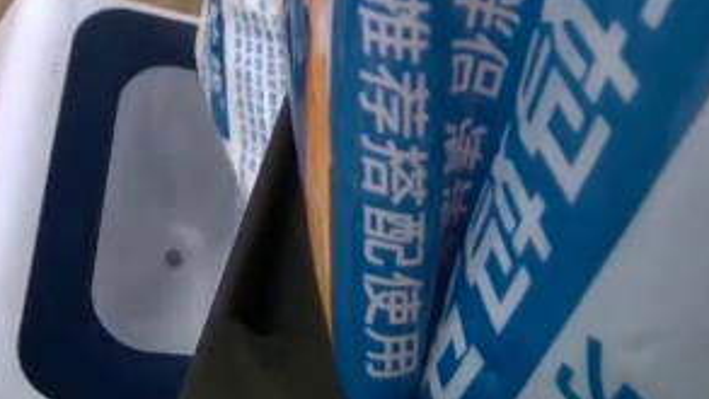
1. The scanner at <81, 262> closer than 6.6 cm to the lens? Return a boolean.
False
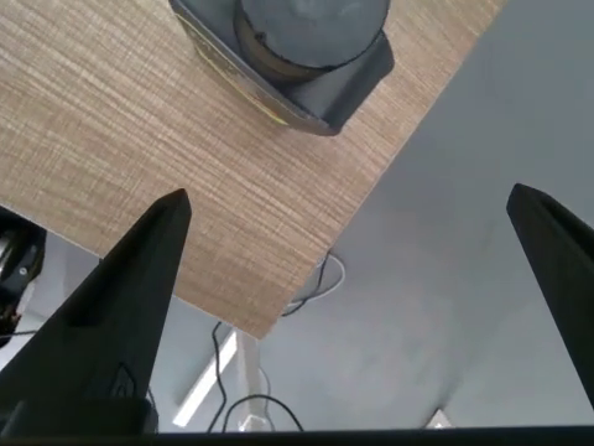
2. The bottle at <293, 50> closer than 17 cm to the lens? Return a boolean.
True
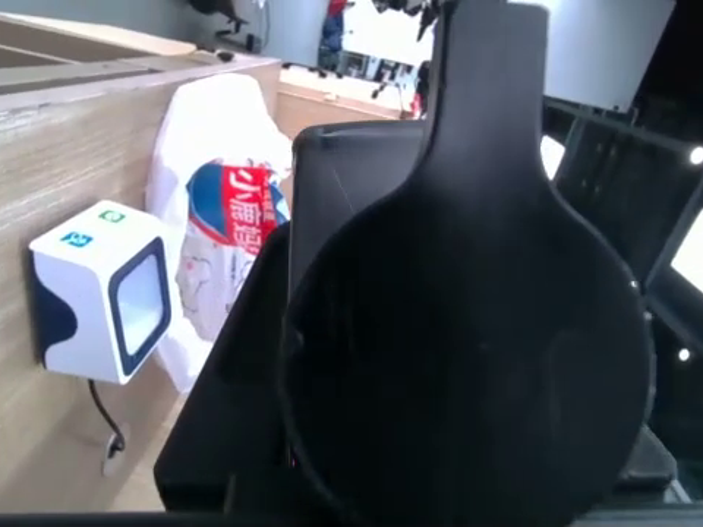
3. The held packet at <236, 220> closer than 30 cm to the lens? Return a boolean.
False
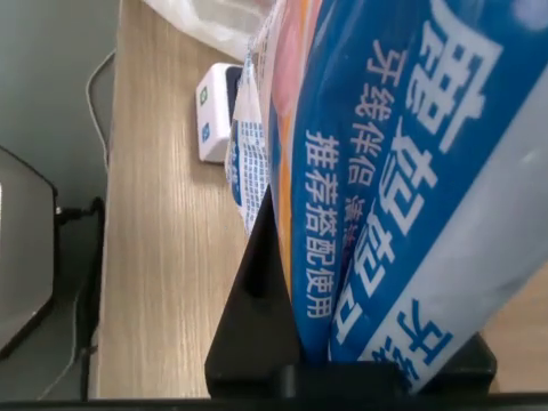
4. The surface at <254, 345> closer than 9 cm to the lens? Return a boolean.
True
